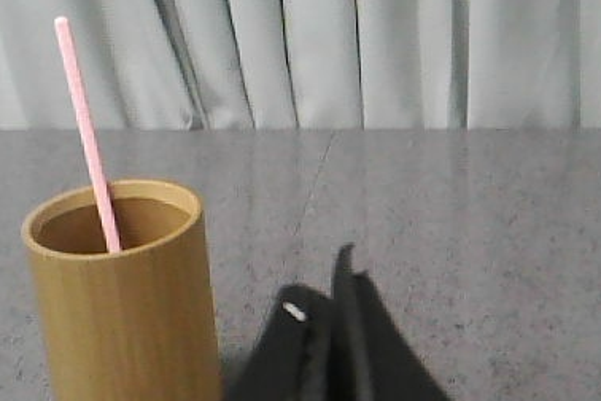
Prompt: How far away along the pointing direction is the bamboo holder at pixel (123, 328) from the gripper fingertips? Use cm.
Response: 18.9 cm.

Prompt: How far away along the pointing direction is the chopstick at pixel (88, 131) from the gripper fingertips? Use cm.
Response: 26.9 cm.

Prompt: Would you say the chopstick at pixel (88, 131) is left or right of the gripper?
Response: Left.

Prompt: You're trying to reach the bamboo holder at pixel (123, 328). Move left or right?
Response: Left.

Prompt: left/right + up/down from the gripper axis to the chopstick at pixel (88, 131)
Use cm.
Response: 11.8 cm left, then 6.9 cm down.

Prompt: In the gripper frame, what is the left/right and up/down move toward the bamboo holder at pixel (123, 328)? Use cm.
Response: 8.6 cm left, then 12.9 cm down.

